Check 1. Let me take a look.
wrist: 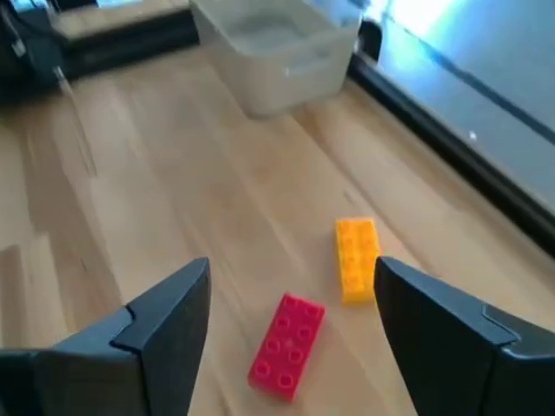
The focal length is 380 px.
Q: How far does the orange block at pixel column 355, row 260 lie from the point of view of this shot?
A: roughly 0.280 metres
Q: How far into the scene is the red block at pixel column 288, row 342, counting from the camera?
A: roughly 0.247 metres
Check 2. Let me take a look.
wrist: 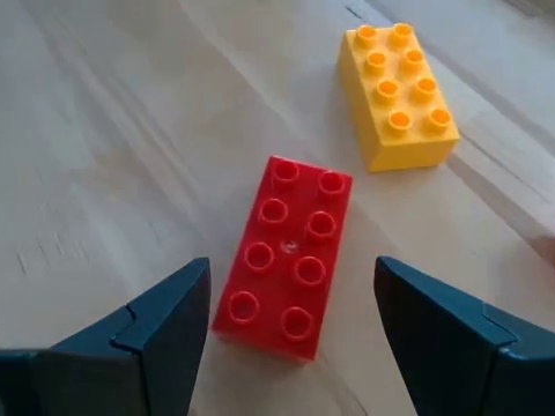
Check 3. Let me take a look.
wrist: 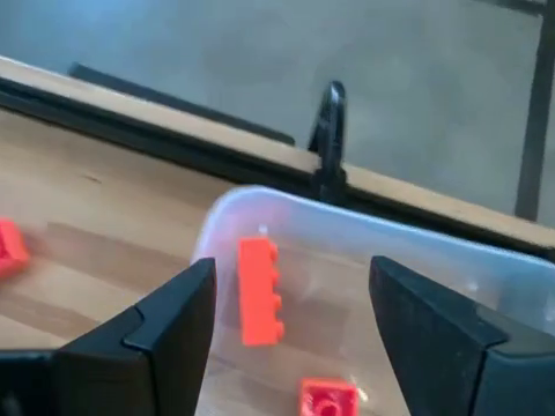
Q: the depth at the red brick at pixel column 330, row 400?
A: roughly 0.217 metres
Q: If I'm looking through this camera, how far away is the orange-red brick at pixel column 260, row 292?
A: roughly 0.229 metres
